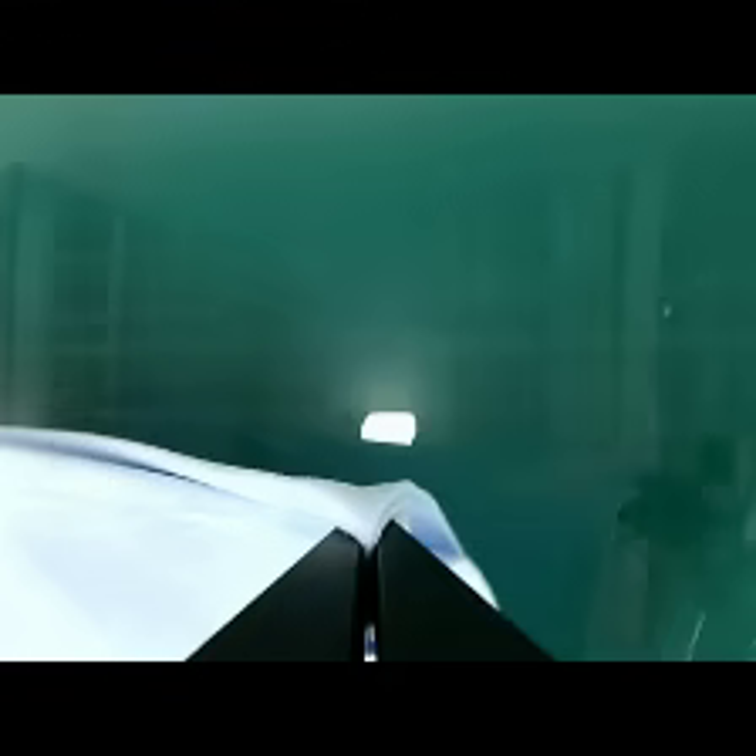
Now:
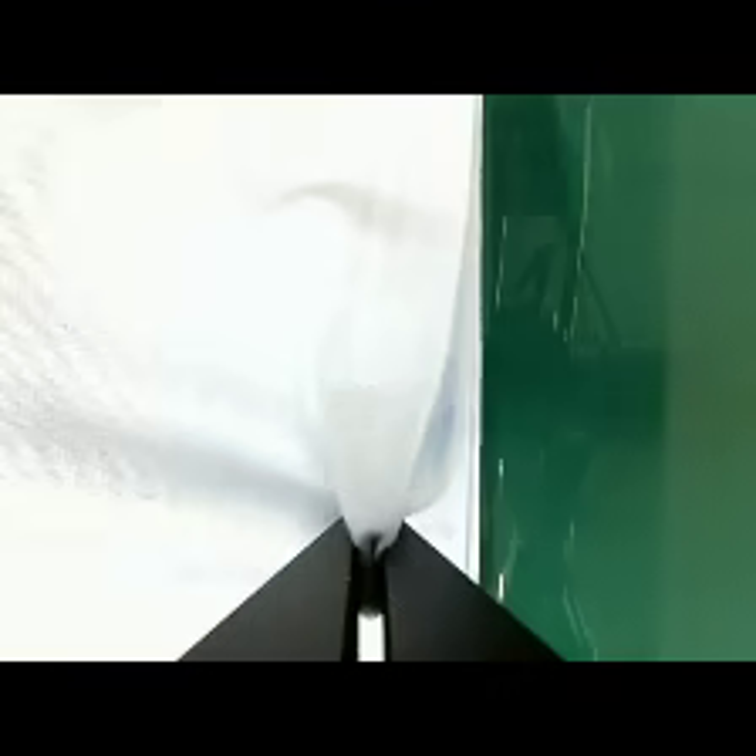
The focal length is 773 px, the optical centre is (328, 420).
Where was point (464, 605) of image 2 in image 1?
on the gripper
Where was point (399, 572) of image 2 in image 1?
on the gripper
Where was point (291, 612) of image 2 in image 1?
on the gripper
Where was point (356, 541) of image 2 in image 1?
on the gripper
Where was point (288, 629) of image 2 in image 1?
on the gripper
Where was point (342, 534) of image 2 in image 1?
on the gripper
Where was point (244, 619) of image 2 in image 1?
on the gripper
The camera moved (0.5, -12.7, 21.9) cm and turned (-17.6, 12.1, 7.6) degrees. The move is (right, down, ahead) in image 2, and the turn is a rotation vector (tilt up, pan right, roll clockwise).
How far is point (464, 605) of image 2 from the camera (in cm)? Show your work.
Match in image 1: it moves with the camera, so can't triangulate
Depth by eye: about 11.9 cm
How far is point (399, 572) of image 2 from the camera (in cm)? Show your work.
Match in image 1: it moves with the camera, so can't triangulate
Depth by eye: about 13.4 cm
